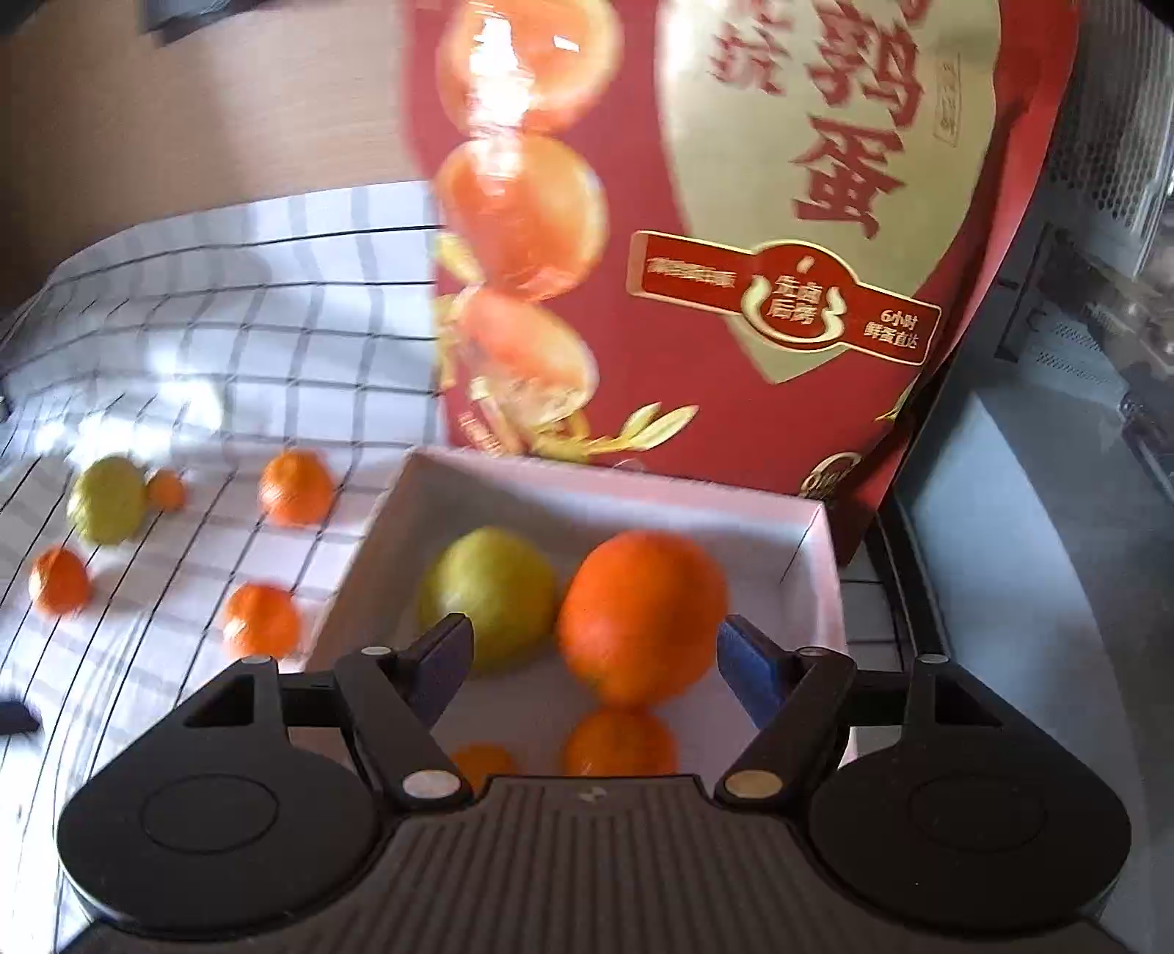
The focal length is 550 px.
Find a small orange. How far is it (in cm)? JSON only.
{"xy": [295, 492], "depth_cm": 27.4}
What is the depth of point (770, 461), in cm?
22.4
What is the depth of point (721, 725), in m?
0.226
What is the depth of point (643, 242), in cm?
18.2
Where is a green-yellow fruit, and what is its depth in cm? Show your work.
Position in the image: (491, 577)
Endpoints: (441, 554), (542, 642)
Span in the image = sqrt((542 - 441)^2 + (642 - 554)^2) = 134 px
Physical span: about 5.5 cm
Distance from the camera = focal length * physical span / span in the image = 550 * 5.5 / 134 = 22.6 cm
